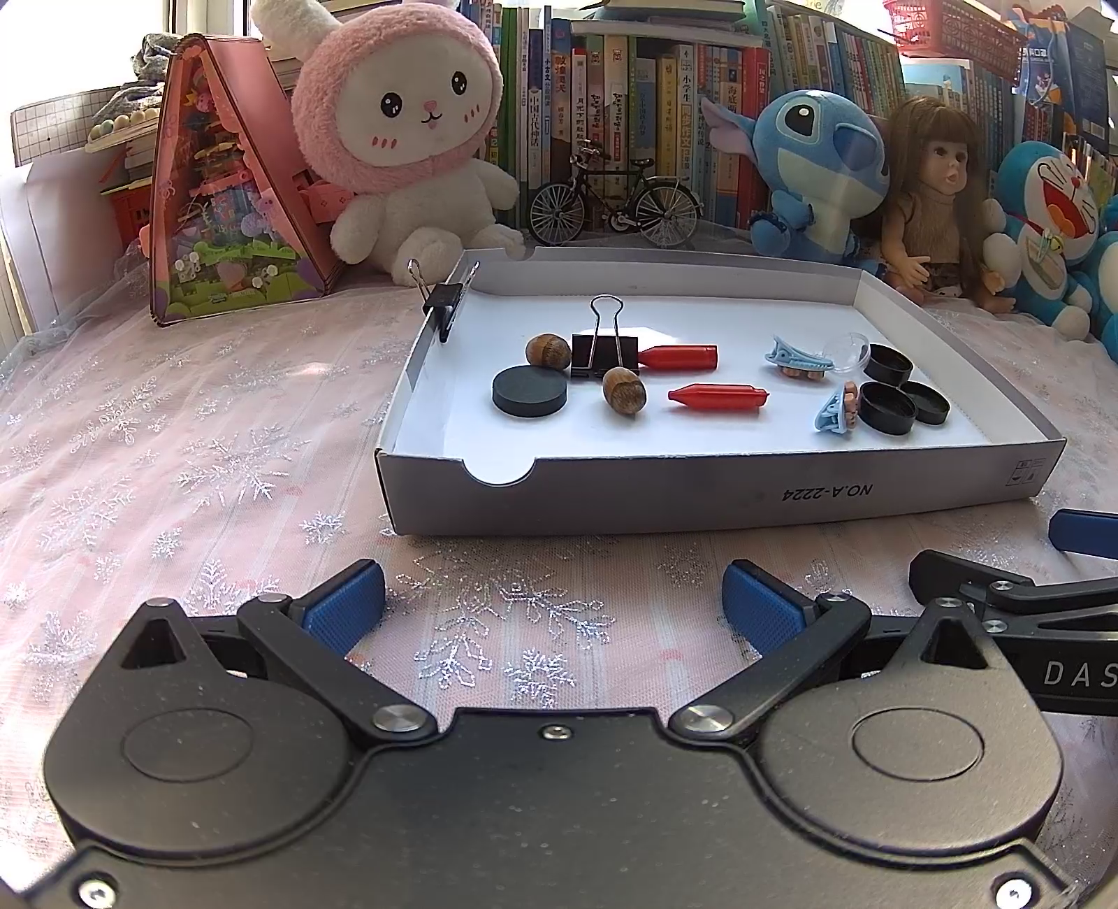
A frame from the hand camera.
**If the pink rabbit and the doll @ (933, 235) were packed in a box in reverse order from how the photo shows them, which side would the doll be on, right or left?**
left

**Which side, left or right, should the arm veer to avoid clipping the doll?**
left

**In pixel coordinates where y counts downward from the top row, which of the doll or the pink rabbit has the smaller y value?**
the pink rabbit

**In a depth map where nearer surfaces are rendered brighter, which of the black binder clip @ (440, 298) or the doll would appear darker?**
the doll

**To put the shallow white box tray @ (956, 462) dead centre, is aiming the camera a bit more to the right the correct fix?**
yes

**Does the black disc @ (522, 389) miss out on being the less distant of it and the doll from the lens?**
no

